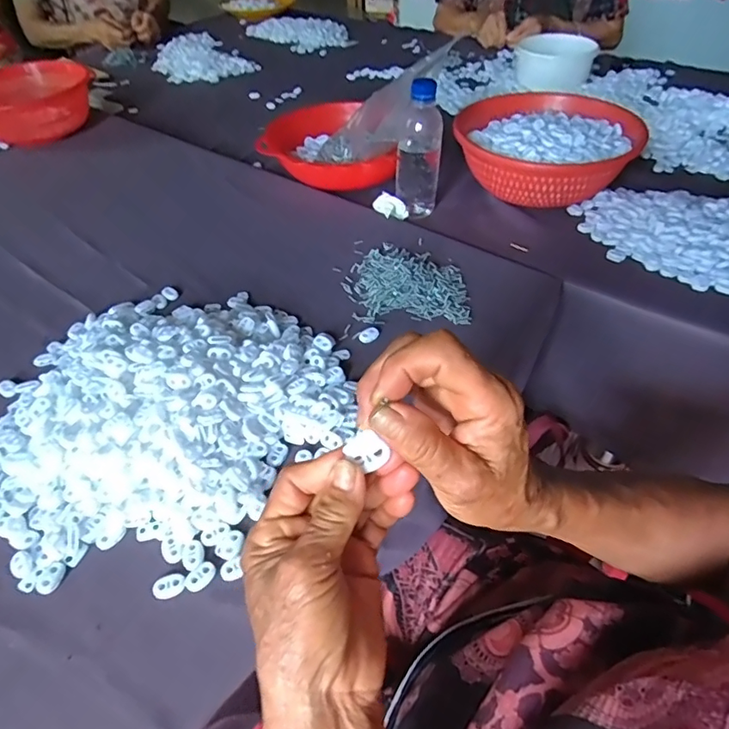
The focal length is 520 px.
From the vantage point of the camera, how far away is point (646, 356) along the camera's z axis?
2.043ft

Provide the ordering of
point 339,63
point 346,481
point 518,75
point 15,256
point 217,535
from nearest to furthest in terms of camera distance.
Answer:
point 346,481, point 217,535, point 15,256, point 518,75, point 339,63

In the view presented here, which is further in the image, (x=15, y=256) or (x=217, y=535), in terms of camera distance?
(x=15, y=256)

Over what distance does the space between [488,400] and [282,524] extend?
11.7 centimetres

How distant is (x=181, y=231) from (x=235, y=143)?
390 mm

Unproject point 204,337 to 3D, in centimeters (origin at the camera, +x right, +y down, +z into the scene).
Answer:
(-15.7, -2.6, 51.0)

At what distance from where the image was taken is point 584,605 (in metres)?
0.35

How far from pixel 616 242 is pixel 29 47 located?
178.0 centimetres

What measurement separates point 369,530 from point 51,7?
186.9 cm

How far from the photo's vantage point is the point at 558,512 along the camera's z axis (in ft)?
0.91

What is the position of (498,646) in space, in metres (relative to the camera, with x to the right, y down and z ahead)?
(0.090, 0.190, 0.351)

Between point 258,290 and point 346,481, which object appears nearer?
point 346,481

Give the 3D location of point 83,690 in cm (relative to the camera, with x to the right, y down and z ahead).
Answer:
(-18.2, 21.1, 33.7)

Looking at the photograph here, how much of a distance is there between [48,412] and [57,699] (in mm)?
234

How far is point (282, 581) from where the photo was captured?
22.3 cm

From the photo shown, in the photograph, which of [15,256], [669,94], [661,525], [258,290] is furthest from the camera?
[669,94]

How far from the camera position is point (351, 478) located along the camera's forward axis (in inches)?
9.72

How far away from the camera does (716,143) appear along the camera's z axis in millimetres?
901

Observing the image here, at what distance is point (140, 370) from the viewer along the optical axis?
46.9cm

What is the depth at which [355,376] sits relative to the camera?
21.10 inches

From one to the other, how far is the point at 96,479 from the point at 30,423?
102 mm

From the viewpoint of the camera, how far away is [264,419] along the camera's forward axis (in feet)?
1.52
